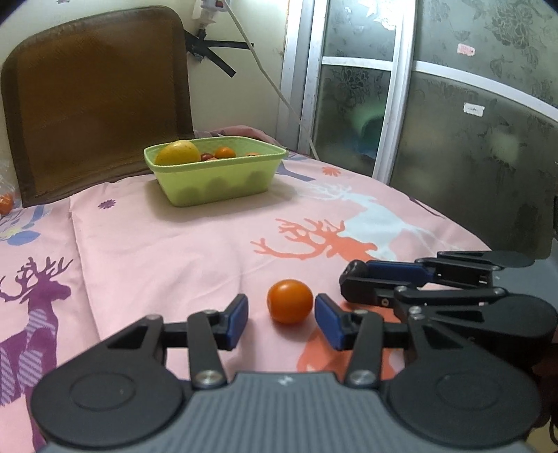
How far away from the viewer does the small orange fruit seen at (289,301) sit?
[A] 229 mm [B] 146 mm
[B] 146 mm
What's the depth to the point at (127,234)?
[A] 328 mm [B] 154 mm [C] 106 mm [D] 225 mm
[D] 225 mm
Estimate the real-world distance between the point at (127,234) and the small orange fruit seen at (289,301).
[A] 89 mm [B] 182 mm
[B] 182 mm
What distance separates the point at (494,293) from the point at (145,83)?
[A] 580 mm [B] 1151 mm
[A] 580 mm
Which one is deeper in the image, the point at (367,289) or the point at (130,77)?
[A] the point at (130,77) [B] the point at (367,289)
[A] the point at (130,77)
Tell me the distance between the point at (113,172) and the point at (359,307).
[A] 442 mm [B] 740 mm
[A] 442 mm
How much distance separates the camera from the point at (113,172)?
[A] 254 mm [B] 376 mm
[B] 376 mm
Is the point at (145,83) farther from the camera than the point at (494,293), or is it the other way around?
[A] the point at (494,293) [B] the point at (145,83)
[B] the point at (145,83)
